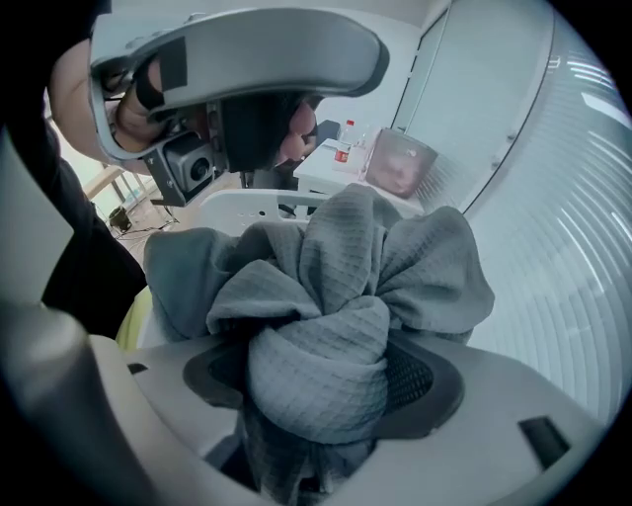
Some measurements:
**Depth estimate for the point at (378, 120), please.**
58.4 in

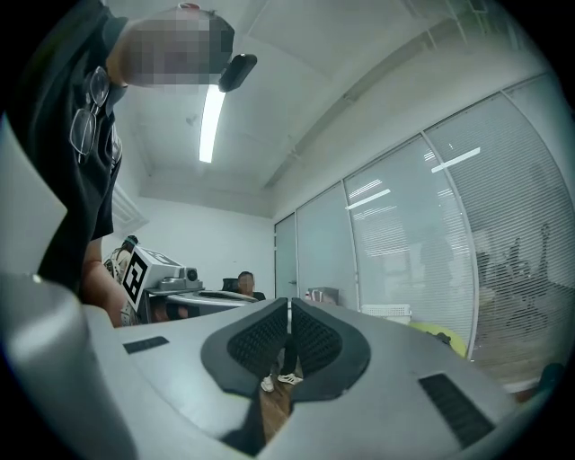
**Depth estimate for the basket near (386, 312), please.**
31.1 in

